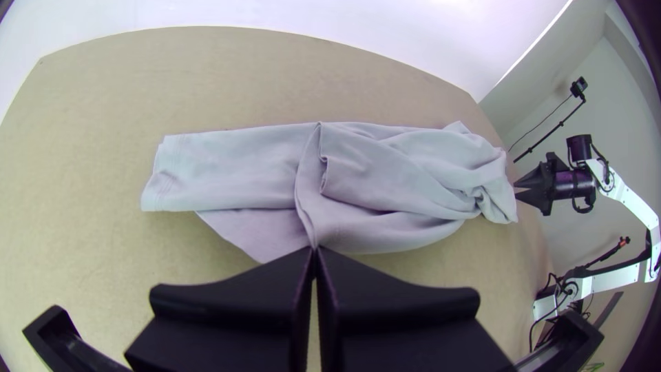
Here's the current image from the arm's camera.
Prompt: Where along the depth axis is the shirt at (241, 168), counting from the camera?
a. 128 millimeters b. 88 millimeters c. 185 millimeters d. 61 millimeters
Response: c. 185 millimeters

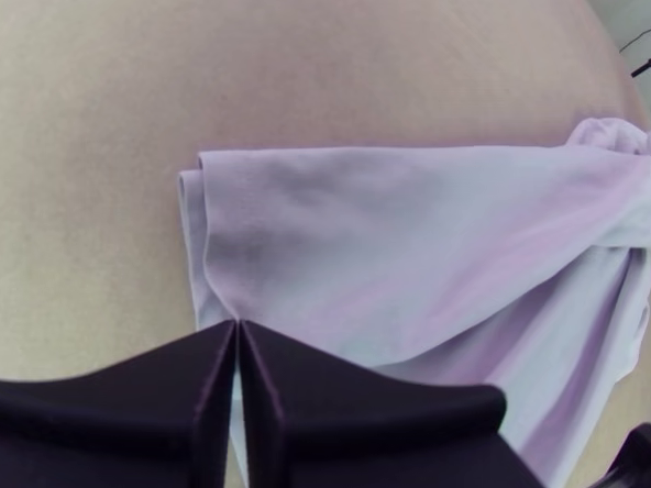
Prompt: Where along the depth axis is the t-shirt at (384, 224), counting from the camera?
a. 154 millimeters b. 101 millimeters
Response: a. 154 millimeters

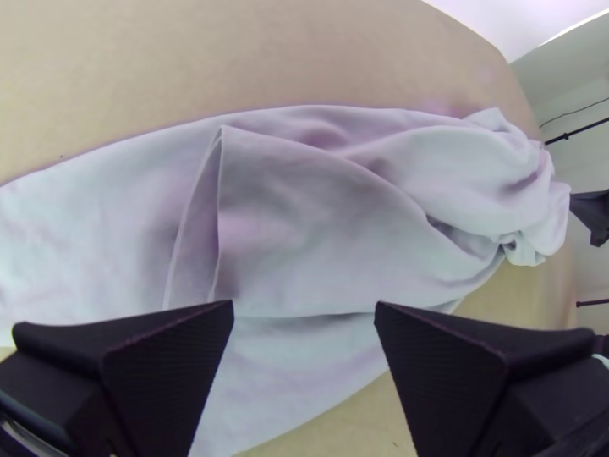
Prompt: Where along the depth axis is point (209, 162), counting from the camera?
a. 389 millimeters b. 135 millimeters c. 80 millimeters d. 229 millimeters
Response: b. 135 millimeters

